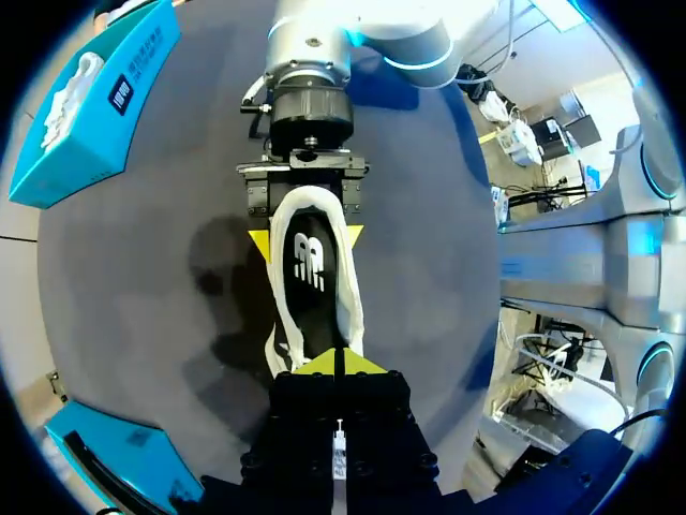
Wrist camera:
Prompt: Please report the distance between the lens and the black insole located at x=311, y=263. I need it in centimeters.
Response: Approx. 23.1 centimeters.

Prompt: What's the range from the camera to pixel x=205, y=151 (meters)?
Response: Approx. 0.236 meters.

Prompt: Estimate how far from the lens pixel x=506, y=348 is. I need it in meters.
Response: Approx. 1.453 meters.

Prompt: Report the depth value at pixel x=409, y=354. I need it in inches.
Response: Approx. 12.2 inches.

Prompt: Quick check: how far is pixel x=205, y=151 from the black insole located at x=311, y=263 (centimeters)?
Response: Approx. 21.1 centimeters.

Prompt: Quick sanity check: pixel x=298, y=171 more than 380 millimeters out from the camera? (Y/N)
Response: N.

